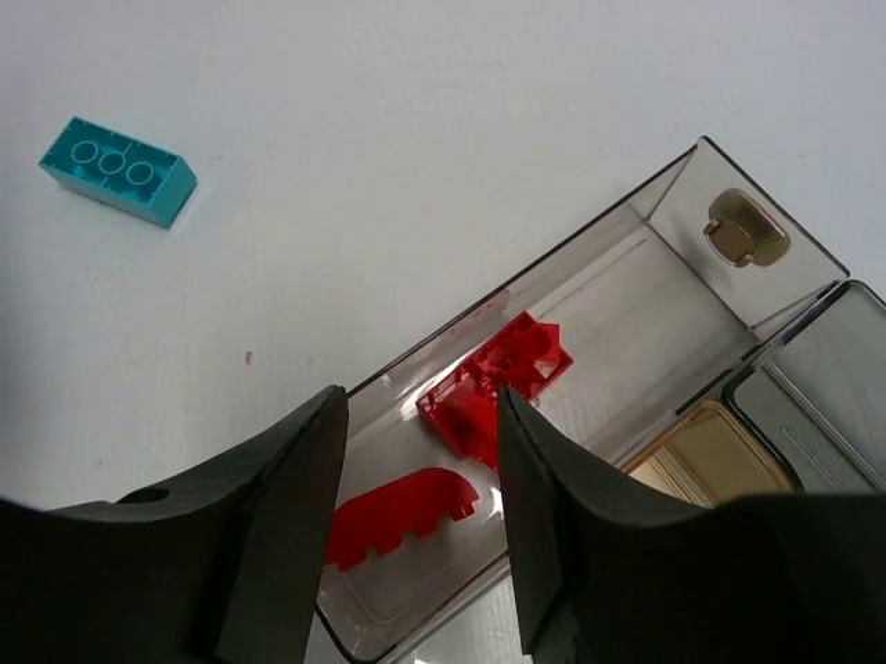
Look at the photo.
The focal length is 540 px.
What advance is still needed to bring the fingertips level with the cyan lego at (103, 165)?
0.155 m from the fingertips.
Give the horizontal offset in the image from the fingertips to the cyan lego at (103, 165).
0.165 m left.
